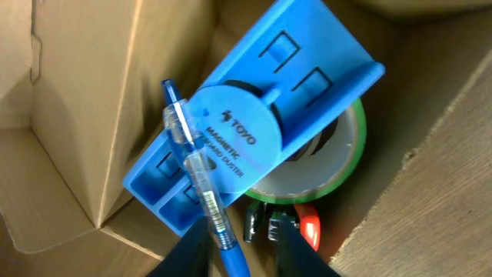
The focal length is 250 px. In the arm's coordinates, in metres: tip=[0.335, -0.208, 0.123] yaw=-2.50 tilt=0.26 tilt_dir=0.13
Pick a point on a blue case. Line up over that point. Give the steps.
Blue case: at (297, 69)
Where the gripper would land: (259, 188)
Gap right in the picture ≈ 0.014 m
Gap up in the picture ≈ 0.056 m
Picture right, in the arm's axes = (cos(yaw), sin(yaw)) = (cos(-2.50), sin(-2.50)) = (-0.801, -0.598)
Picture up, in the arm's axes = (-sin(yaw), cos(yaw)) = (0.598, -0.801)
Move = gap right × picture right + gap up × picture up = 0.014 × (-0.801, -0.598) + 0.056 × (0.598, -0.801) = (0.022, -0.053) m
Goal = tip + move = (0.335, -0.208) + (0.022, -0.053) = (0.357, -0.261) m
Length of the move = √(0.022² + (-0.053)²) = 0.057 m
Lined up before moving (within 0.02 m)? 0.057 ≥ 0.02, so no
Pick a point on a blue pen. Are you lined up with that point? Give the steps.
Blue pen: at (188, 149)
Where the gripper would land: (259, 188)
Gap right in the picture ≈ -0.032 m
Gap up in the picture ≈ 0.021 m
Picture right, in the arm's axes = (cos(yaw), sin(yaw)) = (cos(-2.50), sin(-2.50)) = (-0.801, -0.598)
Picture up, in the arm's axes = (-sin(yaw), cos(yaw)) = (0.598, -0.801)
Move = gap right × picture right + gap up × picture up = -0.032 × (-0.801, -0.598) + 0.021 × (0.598, -0.801) = (0.038, 0.002) m
Goal = tip + move = (0.335, -0.208) + (0.038, 0.002) = (0.373, -0.206) m
Length of the move = √(0.038² + 0.002²) = 0.038 m
Lined up (within 0.02 m)? 0.038 ≥ 0.02, so no
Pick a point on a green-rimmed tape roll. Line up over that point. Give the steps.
Green-rimmed tape roll: at (303, 179)
Where the gripper would land: (259, 188)
Gap right in the picture ≈ 0.021 m
Gap up in the picture ≈ -0.010 m (measured parallel to the ground, though from here the point appears above the landing spot)
Picture right, in the arm's axes = (cos(yaw), sin(yaw)) = (cos(-2.50), sin(-2.50)) = (-0.801, -0.598)
Picture up, in the arm's axes = (-sin(yaw), cos(yaw)) = (0.598, -0.801)
Move = gap right × picture right + gap up × picture up = 0.021 × (-0.801, -0.598) + (-0.010) × (0.598, -0.801) = (-0.023, -0.005) m
Goal = tip + move = (0.335, -0.208) + (-0.023, -0.005) = (0.312, -0.213) m
Length of the move = √((-0.023)² + (-0.005)²) = 0.024 m
Lined up before moving (within 0.02 m)? 0.024 ≥ 0.02, so no
